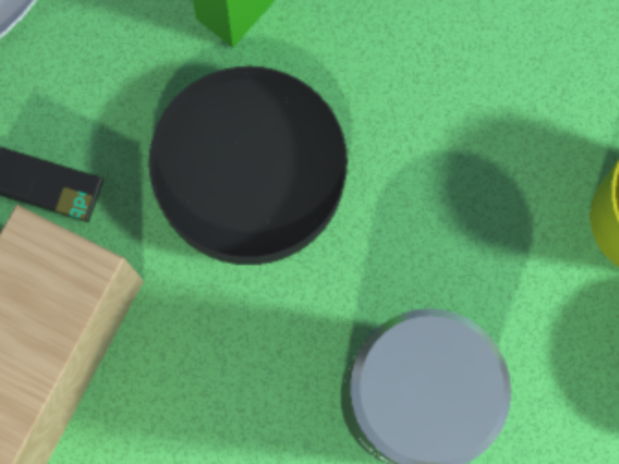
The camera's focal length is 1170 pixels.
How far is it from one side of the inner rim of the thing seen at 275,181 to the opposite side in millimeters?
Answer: 108mm
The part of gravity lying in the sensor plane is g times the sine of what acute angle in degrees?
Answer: 10°
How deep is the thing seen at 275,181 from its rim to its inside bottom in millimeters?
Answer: 20mm
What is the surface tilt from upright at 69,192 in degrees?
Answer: 90°
